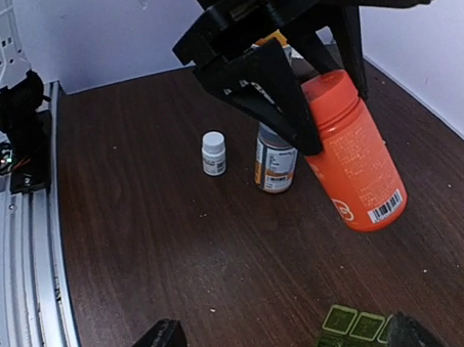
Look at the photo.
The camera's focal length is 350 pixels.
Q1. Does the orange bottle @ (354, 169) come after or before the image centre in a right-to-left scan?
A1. before

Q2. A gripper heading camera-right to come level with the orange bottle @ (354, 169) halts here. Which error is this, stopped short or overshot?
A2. stopped short

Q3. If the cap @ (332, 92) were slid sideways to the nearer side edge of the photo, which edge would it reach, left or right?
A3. right

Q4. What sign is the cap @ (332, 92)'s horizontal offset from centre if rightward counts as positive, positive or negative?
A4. positive

